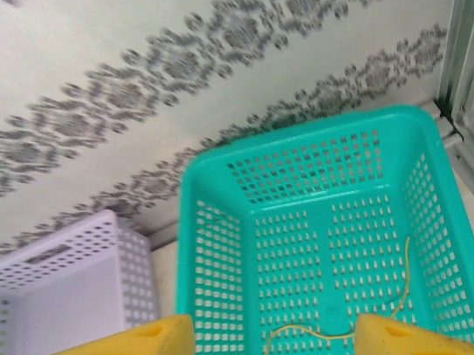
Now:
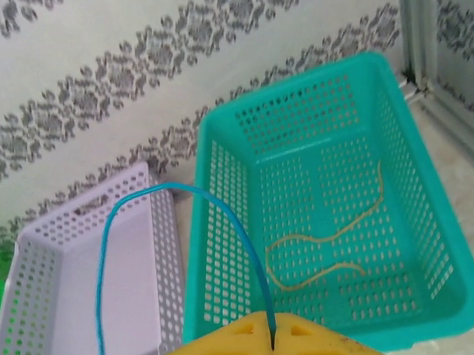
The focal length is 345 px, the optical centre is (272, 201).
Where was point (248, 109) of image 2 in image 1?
[244, 160]
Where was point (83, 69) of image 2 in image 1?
[12, 118]
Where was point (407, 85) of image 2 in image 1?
[439, 120]
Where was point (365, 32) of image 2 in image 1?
[400, 58]
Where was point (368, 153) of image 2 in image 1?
[392, 222]
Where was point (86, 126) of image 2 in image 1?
[29, 178]
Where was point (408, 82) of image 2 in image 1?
[441, 116]
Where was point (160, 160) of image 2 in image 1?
[131, 204]
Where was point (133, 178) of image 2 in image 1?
[97, 227]
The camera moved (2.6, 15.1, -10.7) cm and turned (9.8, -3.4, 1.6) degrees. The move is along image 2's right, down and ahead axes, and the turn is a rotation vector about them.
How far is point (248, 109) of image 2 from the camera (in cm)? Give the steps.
Same point in image 1: (244, 160)
Lens distortion: small
With the camera's turn undone = (244, 160) rotated by (-9.8, 3.4, -1.6) degrees = (264, 220)
Parallax in y = 220 - 109 = 111 px
Pixels from centre = 220 - 201 = 19 px
Depth = (focal length * move down - pixels from centre * move ahead) / parallax = (345 * 15.1 - 19 * (-10.7)) / 111 = (5209.5 - (-203.3)) / 111 = 5412.8 / 111 = 48.8 cm
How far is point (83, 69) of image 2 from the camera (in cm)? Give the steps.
Same point in image 1: (12, 118)
Lens distortion: small
With the camera's turn undone = (12, 118) rotated by (-9.8, 3.4, -1.6) degrees = (47, 187)
Parallax in y = 187 - 69 = 118 px
Pixels from centre = 187 - 201 = -14 px
Depth = (focal length * move down - pixels from centre * move ahead) / parallax = (345 * 15.1 - (-14) * (-10.7)) / 118 = (5209.5 - 149.8) / 118 = 5059.7 / 118 = 42.9 cm
